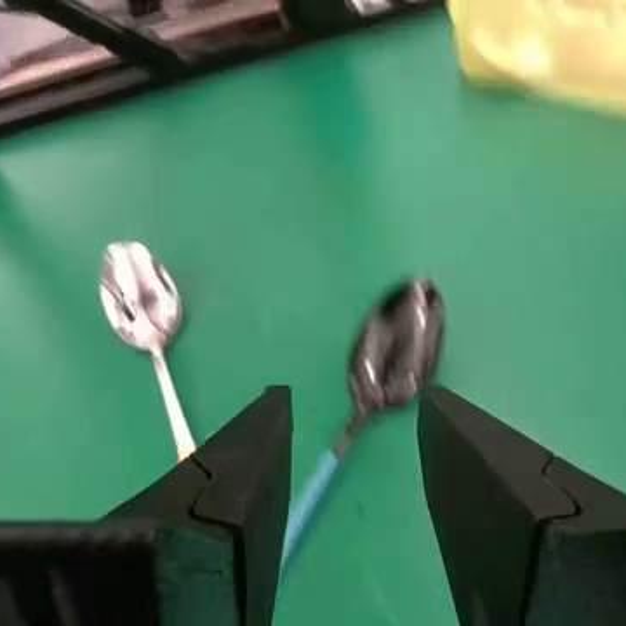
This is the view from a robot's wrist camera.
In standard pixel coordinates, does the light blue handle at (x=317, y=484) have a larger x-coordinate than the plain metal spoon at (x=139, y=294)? yes
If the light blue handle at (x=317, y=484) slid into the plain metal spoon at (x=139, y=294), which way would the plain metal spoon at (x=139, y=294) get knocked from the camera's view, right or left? left
